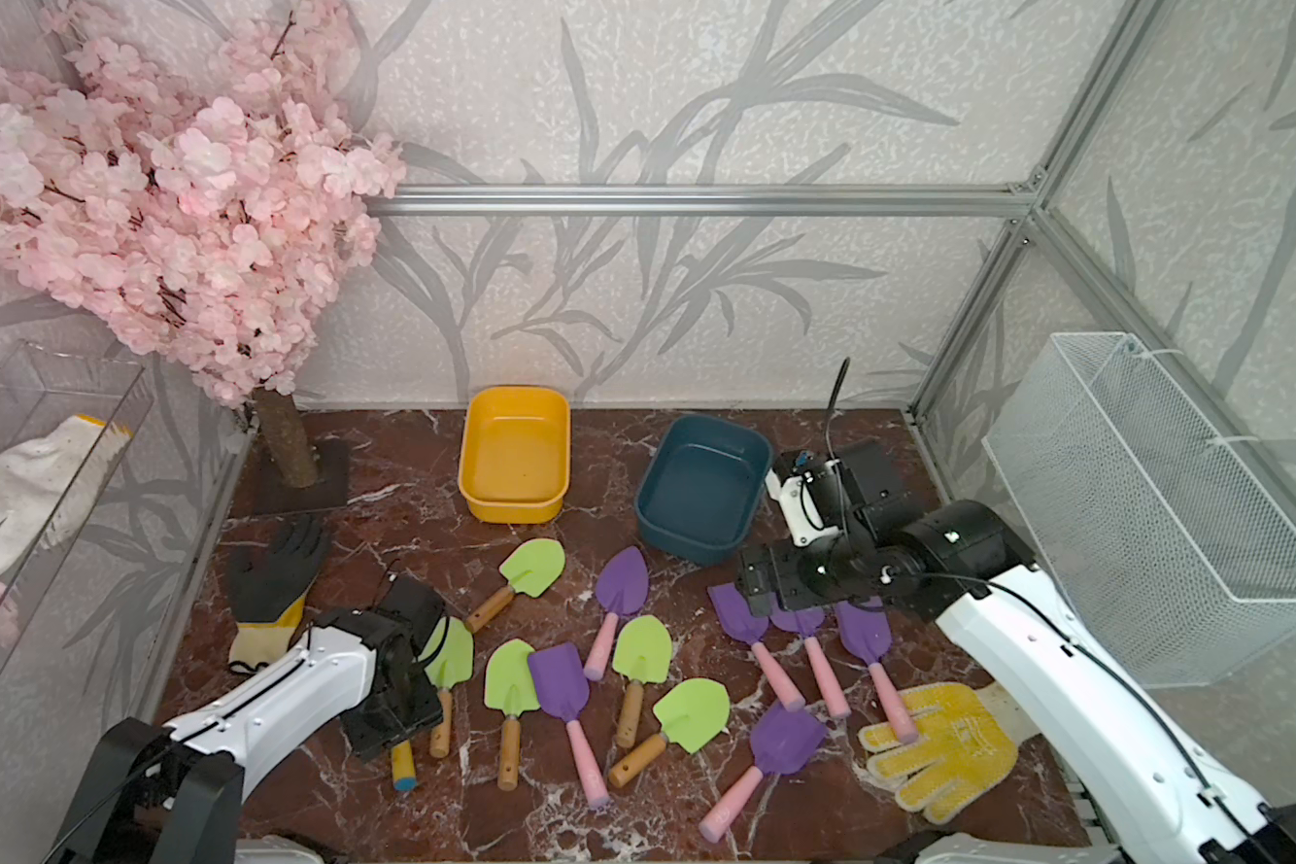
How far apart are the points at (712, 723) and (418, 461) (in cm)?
60.1
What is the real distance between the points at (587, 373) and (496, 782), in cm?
67.4
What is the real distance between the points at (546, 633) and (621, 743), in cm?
18.2
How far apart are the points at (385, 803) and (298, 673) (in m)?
0.361
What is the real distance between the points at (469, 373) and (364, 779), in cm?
65.6
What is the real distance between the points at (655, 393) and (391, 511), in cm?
49.7
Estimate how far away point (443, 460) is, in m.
1.170
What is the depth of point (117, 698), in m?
0.933
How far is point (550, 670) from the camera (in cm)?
92.2
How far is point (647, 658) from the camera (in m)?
0.938
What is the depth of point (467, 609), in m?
0.990
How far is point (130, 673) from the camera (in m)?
0.964
